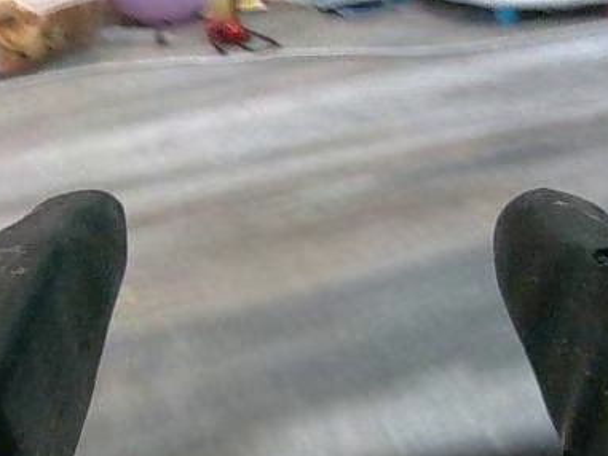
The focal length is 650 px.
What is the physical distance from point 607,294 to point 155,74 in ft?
1.505

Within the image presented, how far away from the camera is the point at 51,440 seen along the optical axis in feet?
0.240

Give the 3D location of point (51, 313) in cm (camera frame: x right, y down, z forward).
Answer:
(-2.8, 0.9, 7.1)

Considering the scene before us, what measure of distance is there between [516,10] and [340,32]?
148 millimetres

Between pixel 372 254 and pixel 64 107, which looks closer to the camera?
pixel 372 254

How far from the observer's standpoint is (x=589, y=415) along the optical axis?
7.8cm

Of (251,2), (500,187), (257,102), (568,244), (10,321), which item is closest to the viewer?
(10,321)

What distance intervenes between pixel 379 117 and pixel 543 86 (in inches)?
4.47

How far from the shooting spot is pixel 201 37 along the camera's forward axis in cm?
56.0

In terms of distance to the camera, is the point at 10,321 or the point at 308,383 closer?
the point at 10,321

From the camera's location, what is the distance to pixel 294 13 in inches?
24.24

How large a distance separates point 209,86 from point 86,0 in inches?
6.06

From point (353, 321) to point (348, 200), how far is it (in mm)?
88

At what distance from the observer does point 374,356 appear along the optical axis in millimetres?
225

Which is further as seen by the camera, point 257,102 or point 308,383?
point 257,102

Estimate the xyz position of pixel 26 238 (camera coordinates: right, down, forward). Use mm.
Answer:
(-34, 1, 77)

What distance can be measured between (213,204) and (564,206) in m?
0.238

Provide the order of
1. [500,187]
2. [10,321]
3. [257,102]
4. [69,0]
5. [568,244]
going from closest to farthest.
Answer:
[10,321], [568,244], [500,187], [257,102], [69,0]

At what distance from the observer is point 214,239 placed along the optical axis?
290 mm

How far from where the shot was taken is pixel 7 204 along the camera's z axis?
0.330 metres

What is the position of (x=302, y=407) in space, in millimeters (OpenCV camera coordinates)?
(-1, 56, 208)

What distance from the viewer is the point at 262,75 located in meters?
0.471

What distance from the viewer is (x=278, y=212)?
0.307 metres
